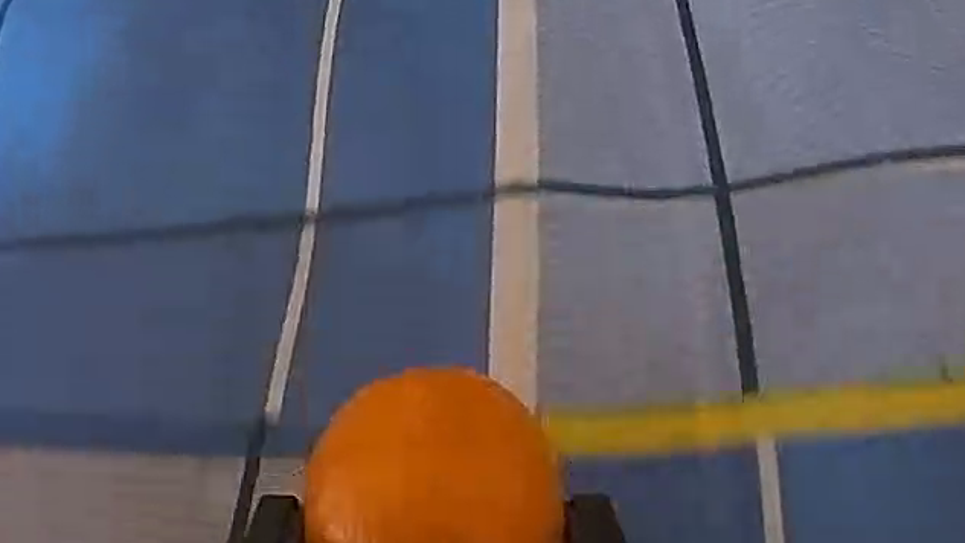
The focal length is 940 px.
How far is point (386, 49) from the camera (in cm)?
20.3
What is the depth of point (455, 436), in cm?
10.7
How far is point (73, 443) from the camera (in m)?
0.159
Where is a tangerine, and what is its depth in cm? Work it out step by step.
Pixel: (430, 476)
Endpoints: (307, 526), (561, 521)
Apparent span = √((561 - 307)² + (526 - 521)²) = 254 px
True span ≈ 3.0 cm
Depth = focal length × true span / apparent span = 940 × 3.0 / 254 = 11.1 cm
